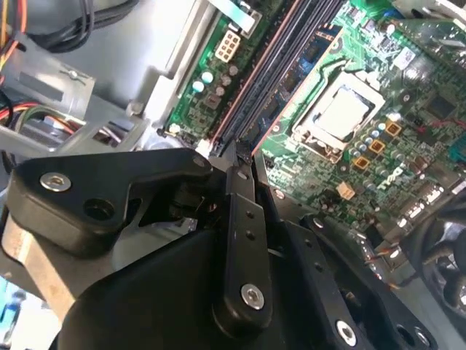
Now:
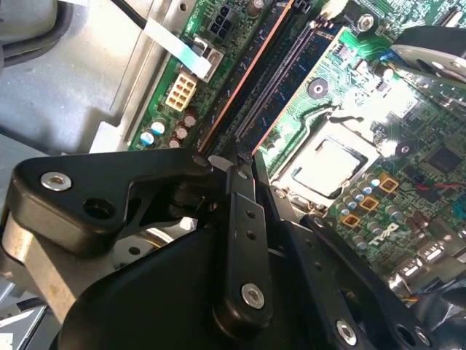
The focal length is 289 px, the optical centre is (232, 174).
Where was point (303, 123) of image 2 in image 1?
[322, 75]
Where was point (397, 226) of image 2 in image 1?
[401, 170]
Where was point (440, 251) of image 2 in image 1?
[439, 192]
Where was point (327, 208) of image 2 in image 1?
[341, 151]
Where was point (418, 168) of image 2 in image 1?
[417, 115]
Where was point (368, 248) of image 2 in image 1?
[376, 192]
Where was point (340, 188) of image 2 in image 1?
[352, 132]
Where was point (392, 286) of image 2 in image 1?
[398, 228]
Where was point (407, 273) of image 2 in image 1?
[411, 215]
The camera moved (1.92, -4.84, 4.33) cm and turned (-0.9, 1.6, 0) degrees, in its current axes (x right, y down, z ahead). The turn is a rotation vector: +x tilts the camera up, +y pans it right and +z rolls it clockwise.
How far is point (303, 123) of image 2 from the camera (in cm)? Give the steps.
Match in image 1: (322, 75)
Lens distortion: small
With the camera's turn undone = (322, 75) rotated by (0.9, -1.6, 0) degrees = (314, 71)
Shift in y = 71 - 123 = -52 px
Pixels from centre = 71 - 174 = -103 px
Depth = (focal length * move down - pixels from centre * move ahead) / shift = (289 * (-4.84) - (-103) * 4.33) / (-52) = (-1398.76 - (-445.99)) / (-52) = -952.77 / (-52) = 18.3 cm
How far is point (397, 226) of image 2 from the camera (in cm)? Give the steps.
Match in image 1: (401, 170)
Lens distortion: small
With the camera's turn undone = (401, 170) rotated by (0.9, -1.6, 0) degrees = (390, 166)
Shift in y = 166 - 226 = -60 px
Pixels from centre = 166 - 174 = -8 px
Depth = (focal length * move down - pixels from centre * move ahead) / shift = (289 * (-4.84) - (-8) * 4.33) / (-60) = (-1398.76 - (-34.64)) / (-60) = -1364.12 / (-60) = 22.7 cm
